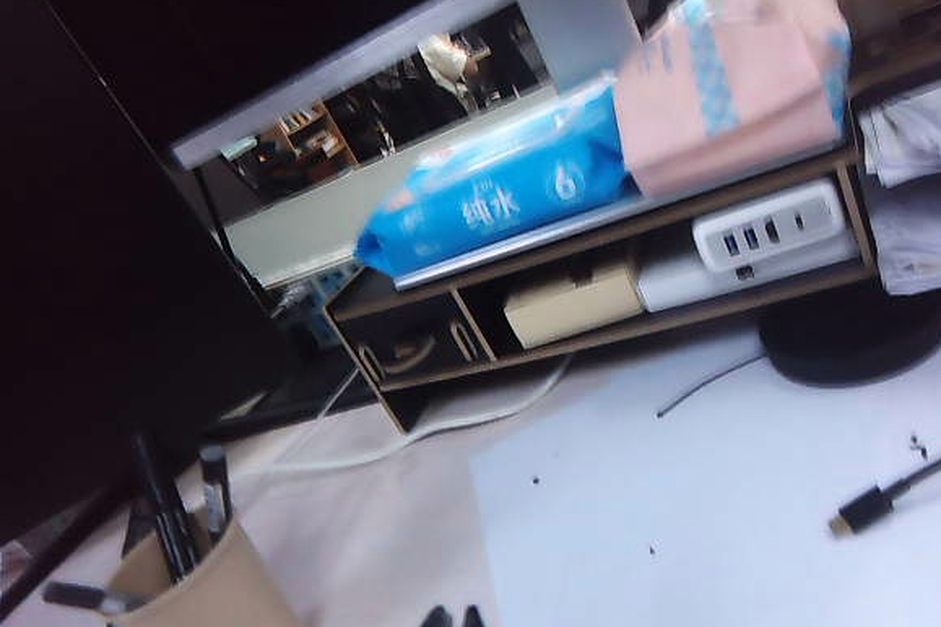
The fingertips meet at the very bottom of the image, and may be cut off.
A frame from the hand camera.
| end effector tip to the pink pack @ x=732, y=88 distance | 340mm |
